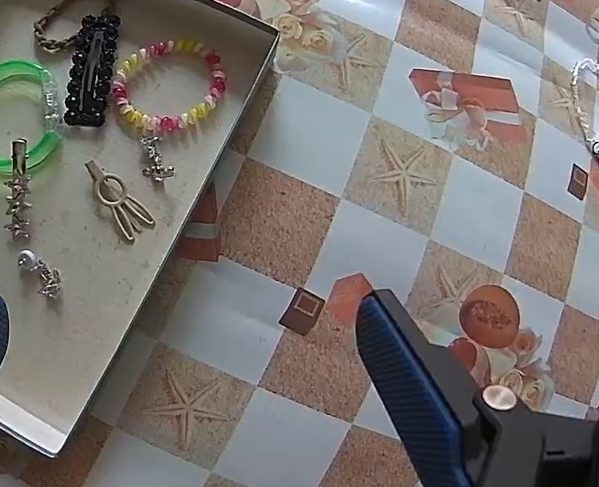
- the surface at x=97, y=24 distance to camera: 28.5 cm
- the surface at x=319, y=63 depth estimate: 32.7 cm
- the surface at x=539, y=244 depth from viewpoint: 34.1 cm
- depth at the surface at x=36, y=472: 25.6 cm
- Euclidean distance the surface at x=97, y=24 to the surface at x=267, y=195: 16.2 cm
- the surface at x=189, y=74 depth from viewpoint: 30.3 cm
